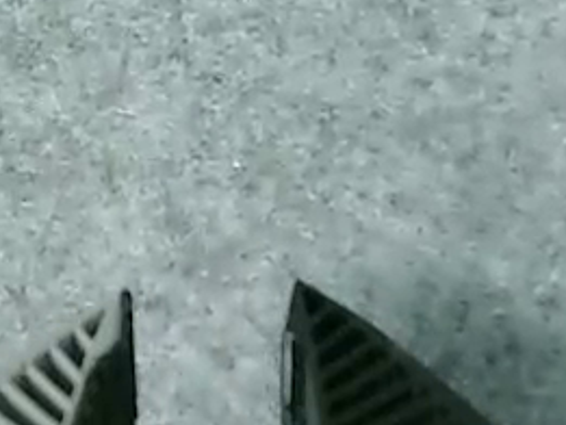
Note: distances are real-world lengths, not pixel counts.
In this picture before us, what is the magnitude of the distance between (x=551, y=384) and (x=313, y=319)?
42 mm

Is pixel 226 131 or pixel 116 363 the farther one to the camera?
pixel 226 131

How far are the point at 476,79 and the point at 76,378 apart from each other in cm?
7.9

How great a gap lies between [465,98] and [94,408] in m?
0.078

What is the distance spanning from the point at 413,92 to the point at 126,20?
50 millimetres

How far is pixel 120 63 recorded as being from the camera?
0.163m

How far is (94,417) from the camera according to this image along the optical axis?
0.342 ft

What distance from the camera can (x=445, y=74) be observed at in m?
0.153

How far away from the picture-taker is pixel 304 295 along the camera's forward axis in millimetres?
127

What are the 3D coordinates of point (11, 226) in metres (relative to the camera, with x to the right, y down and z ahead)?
(-0.046, 0.002, 0.163)

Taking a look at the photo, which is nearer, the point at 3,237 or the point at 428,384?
the point at 428,384

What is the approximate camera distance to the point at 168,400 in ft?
0.504

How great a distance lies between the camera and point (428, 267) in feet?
0.490

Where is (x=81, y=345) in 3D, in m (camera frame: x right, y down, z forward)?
(-0.024, 0.016, 0.114)

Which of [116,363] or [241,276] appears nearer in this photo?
[116,363]

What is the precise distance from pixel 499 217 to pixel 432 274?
1.3 cm

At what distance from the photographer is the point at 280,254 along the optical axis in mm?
154

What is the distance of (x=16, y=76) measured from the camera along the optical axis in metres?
0.167

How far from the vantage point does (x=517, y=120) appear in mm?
150

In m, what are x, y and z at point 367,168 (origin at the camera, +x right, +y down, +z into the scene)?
(0.013, -0.007, 0.153)
